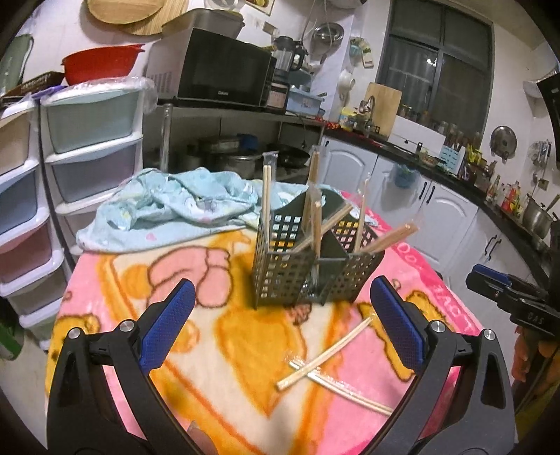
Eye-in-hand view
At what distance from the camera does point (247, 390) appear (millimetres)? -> The camera is 186 mm from point (247, 390).
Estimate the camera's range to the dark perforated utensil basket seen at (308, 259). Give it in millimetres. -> I'd say 259 mm.
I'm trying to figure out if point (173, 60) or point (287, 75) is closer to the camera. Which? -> The closer one is point (173, 60).
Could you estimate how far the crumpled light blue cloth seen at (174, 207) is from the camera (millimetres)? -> 402 mm.
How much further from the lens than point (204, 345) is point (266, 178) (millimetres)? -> Looks like 61 mm.
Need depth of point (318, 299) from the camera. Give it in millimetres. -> 319 mm.
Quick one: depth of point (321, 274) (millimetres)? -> Looks like 285 mm.
